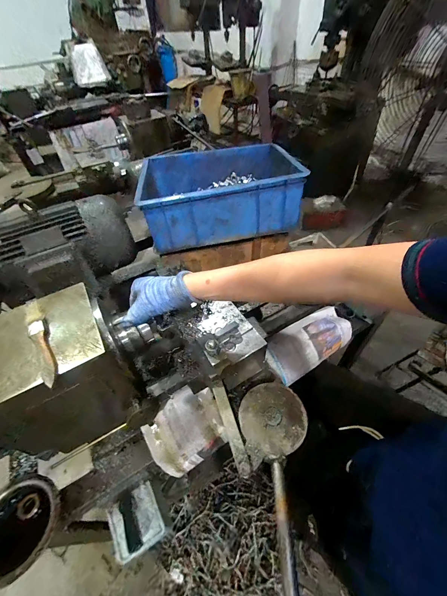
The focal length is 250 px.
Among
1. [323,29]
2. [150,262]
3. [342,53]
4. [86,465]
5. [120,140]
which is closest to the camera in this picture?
[86,465]

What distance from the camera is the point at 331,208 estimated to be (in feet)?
6.982

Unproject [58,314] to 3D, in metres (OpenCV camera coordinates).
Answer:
(-0.242, 0.024, 0.373)

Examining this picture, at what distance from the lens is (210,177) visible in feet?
2.739

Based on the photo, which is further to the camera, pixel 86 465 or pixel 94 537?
pixel 94 537

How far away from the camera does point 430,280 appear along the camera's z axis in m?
0.237

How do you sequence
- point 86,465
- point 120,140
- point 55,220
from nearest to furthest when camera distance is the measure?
point 86,465
point 55,220
point 120,140

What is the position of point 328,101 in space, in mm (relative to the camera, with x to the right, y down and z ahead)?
(749, -1405, 1811)

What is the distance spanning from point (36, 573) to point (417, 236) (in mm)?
3116

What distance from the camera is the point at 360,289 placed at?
0.294 meters

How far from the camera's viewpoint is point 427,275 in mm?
237

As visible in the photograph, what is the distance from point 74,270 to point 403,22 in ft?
4.473

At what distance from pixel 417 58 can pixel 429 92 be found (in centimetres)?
12.8

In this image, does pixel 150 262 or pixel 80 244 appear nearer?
pixel 80 244

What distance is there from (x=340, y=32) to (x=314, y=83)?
319 mm

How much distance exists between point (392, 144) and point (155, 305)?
269.4 centimetres

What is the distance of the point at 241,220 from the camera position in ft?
2.063

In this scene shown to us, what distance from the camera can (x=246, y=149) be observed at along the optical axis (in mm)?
780

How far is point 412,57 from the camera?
0.959m

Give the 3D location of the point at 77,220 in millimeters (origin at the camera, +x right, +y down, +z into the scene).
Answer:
(-341, -182, 592)

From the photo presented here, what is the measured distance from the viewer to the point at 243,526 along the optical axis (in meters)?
0.898

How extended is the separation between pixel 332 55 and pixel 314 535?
2768 mm
